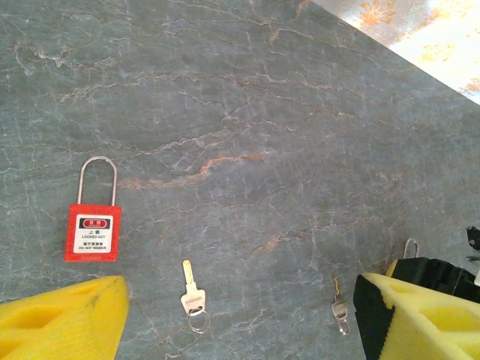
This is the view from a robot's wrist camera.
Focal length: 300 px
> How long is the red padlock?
89 millimetres
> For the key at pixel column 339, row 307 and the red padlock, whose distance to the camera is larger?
The key
